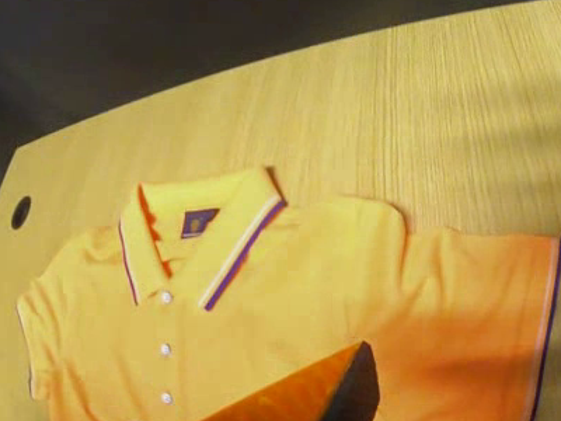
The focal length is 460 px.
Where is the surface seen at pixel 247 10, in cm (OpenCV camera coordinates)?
(-4.3, -19.4, 36.8)

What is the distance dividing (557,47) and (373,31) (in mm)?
167

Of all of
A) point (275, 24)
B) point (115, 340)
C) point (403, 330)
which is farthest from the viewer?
point (275, 24)

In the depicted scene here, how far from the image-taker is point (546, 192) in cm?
23.2

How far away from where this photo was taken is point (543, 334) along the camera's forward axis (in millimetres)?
200

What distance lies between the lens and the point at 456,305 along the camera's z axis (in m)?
0.23

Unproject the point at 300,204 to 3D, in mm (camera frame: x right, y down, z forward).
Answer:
(15, -5, 326)

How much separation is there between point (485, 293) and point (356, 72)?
23.7cm

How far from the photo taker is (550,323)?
0.657 ft

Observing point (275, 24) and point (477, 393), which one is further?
point (275, 24)

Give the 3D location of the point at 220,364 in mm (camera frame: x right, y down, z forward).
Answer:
(-49, 116, 292)

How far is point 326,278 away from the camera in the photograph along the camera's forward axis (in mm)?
274

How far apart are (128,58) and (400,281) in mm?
386

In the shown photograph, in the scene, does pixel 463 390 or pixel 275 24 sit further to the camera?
pixel 275 24

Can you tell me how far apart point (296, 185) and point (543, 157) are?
0.18m

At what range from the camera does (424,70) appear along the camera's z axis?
0.33 meters

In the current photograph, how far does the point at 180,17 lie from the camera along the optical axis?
38.6 cm

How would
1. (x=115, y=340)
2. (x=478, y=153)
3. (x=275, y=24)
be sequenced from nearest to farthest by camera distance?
(x=478, y=153)
(x=115, y=340)
(x=275, y=24)

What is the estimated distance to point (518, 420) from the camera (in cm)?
18.8

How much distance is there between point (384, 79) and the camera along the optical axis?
1.126ft

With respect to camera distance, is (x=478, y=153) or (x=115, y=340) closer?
(x=478, y=153)

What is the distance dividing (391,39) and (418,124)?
0.382 ft

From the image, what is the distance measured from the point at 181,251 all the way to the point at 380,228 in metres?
0.16
